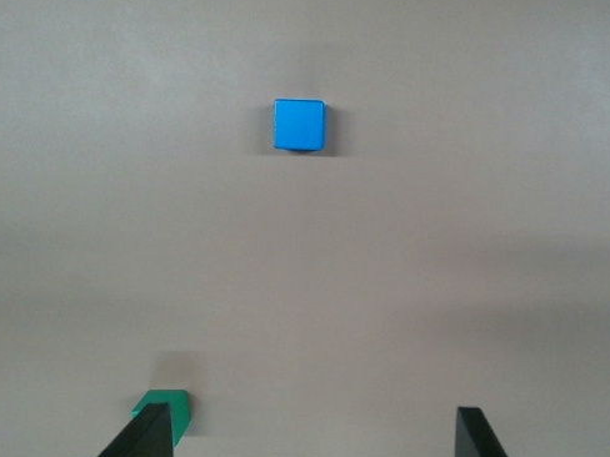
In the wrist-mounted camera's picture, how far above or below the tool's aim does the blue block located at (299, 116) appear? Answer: I'd say 14.8 cm up.
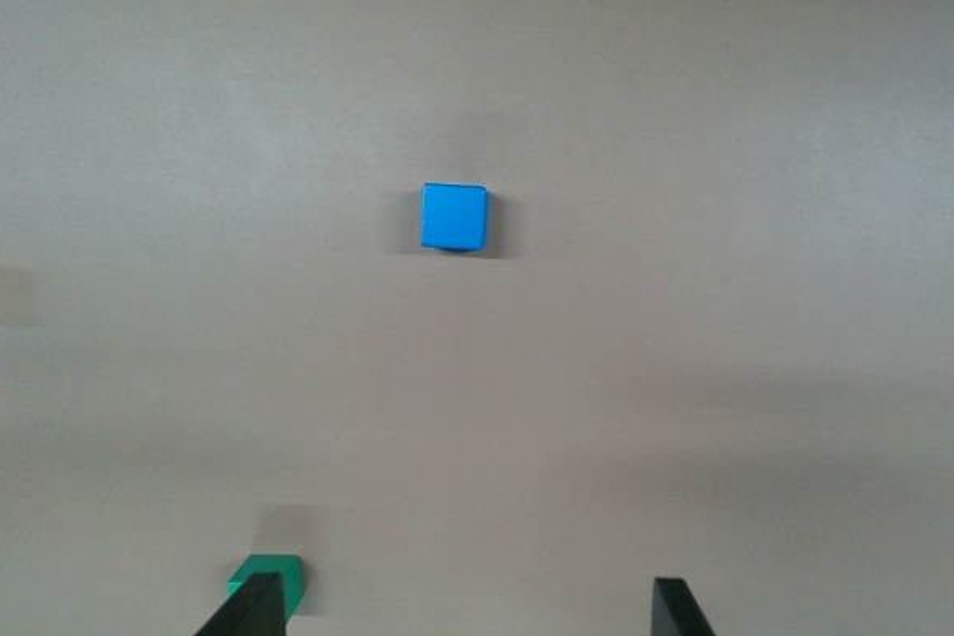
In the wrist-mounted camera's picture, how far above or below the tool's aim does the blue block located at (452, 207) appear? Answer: I'd say 14.3 cm up.
